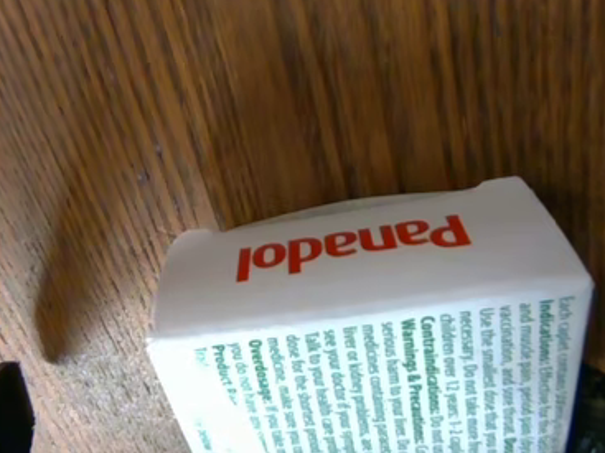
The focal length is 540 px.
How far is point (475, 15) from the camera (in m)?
0.072
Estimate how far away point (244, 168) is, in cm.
8.3
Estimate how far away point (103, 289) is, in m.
0.094
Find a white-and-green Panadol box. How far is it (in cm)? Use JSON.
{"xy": [375, 333], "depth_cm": 6.0}
